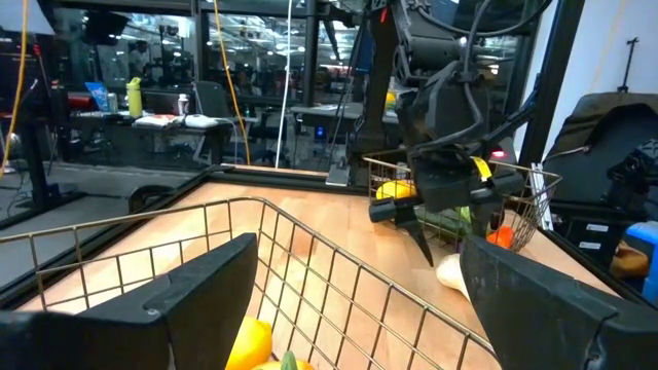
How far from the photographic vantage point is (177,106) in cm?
205.9

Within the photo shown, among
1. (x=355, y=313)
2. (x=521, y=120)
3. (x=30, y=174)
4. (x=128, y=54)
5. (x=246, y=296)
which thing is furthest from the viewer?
(x=128, y=54)

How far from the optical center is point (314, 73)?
3.898 ft

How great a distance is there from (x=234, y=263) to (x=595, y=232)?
35.96 inches

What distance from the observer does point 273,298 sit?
40.2 cm

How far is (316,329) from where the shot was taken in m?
0.352

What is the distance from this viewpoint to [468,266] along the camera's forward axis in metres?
0.102

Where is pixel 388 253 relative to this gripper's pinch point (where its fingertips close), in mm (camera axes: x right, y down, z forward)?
(79, 85, 420)

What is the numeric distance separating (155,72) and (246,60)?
2.853ft

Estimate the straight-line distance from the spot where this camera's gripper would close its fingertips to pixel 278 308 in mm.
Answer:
286

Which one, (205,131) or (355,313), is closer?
(355,313)

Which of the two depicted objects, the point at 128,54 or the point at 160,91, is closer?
the point at 160,91

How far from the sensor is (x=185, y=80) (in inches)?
127.07

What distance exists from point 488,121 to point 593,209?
2.058ft

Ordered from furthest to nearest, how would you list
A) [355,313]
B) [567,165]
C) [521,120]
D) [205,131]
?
[205,131]
[567,165]
[521,120]
[355,313]

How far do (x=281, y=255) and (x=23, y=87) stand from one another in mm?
2196

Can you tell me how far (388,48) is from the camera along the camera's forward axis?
0.616 m

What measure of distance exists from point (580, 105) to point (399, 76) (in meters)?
1.319

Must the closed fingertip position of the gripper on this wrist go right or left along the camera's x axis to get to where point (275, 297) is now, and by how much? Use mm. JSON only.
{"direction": "left", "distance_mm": 80}

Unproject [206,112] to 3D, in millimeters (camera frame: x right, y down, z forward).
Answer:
(-905, -543, 2385)

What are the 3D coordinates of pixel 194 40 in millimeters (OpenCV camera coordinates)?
(-1247, -1340, 3003)

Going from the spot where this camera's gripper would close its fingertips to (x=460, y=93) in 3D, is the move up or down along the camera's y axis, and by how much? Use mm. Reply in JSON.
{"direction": "up", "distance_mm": 113}

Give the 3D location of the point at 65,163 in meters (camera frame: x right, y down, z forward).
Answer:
(-2.725, -0.247, 3.363)

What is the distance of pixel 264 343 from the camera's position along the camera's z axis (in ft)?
0.924

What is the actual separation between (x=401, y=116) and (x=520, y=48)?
363.1cm

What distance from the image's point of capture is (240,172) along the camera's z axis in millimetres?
866

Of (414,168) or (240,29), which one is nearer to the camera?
(414,168)
